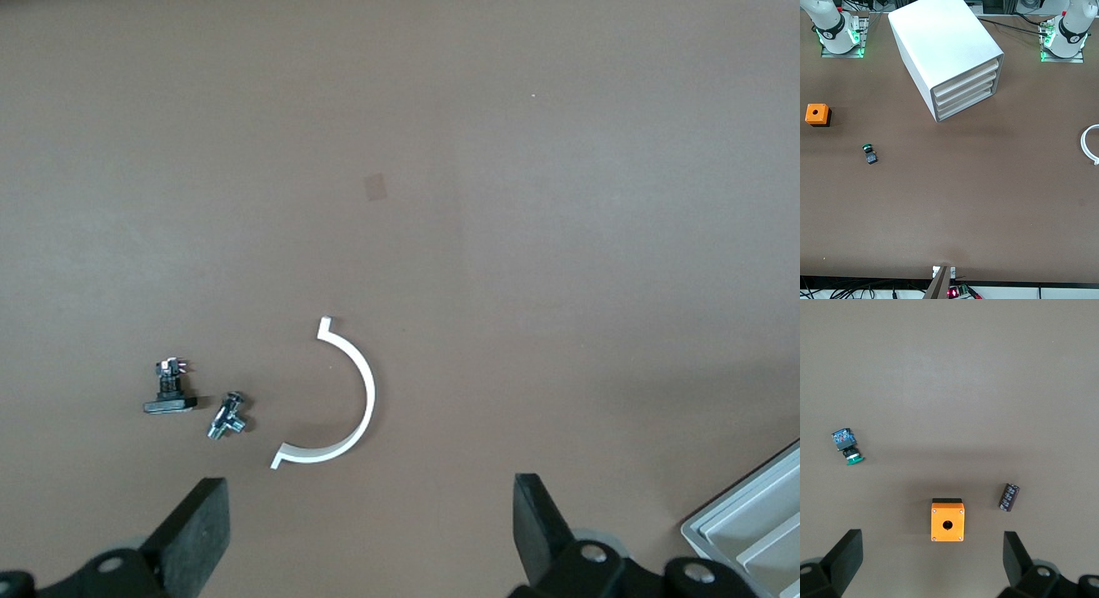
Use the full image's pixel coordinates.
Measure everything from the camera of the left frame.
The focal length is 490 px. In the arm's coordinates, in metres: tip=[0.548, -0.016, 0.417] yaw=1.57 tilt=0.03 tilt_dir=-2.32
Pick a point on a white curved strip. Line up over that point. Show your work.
White curved strip: pixel (370, 399)
Spot straight below the gripper: (402, 331)
Offset right in the picture ≈ -0.039 m
Offset up in the picture ≈ -0.080 m
Picture right, in the arm's axes = (cos(yaw), sin(yaw)) = (cos(1.57), sin(1.57)) = (0.001, 1.000)
Picture up, in the arm's axes = (-sin(yaw), cos(yaw)) = (-1.000, 0.001)
Move = offset right * picture right + offset up * picture up = -0.039 * (0.001, 1.000) + (-0.080) * (-1.000, 0.001) = (0.080, -0.039) m
New position = tip + move = (0.548, -0.016) + (0.080, -0.039) = (0.628, -0.055) m
Distance to move = sqrt(0.080^2 + (-0.039)^2) = 0.089 m
Lined up to begin with (within 0.02 m)? 0.089 >= 0.02, so no
